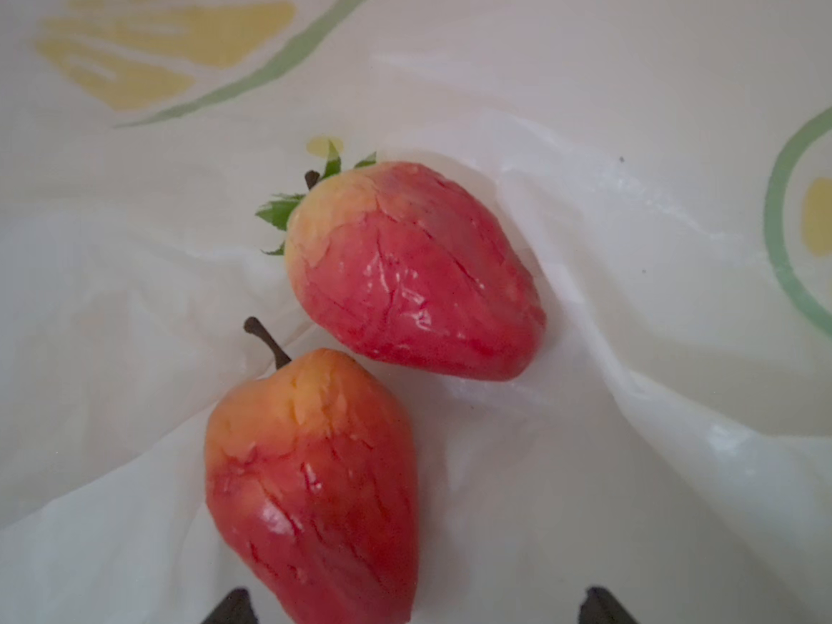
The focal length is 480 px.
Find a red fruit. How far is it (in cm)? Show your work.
Position in the image: (409, 276)
Opposite edges: (286, 239), (536, 290)
Size in the image = sqrt((536 - 286)**2 + (290 - 239)**2) = 255 px
Actual size ~ 6.9 cm
Distance = focal length * actual size / size in the image = 480 * 6.9 / 255 = 13.0 cm
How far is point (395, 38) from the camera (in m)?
0.213
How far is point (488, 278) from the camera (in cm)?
12.2
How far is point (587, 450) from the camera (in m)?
0.125
